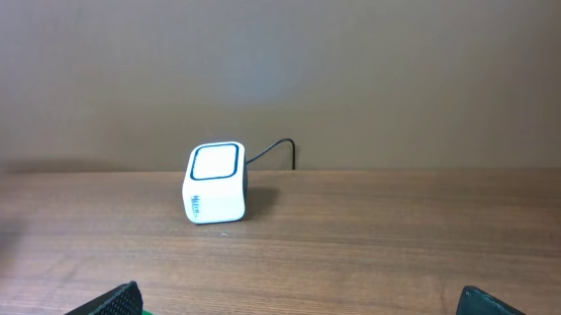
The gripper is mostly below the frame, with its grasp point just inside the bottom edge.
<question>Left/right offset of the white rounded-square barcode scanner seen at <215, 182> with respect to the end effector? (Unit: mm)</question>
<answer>Probably 125 mm to the left.</answer>
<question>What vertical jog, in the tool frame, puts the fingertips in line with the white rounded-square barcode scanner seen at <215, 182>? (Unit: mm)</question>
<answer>The gripper's vertical error to the white rounded-square barcode scanner seen at <215, 182>, expressed in its own frame, is 131 mm down.</answer>
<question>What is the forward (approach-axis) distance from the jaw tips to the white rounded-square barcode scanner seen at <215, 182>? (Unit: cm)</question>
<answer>The white rounded-square barcode scanner seen at <215, 182>: 36.5 cm.</answer>
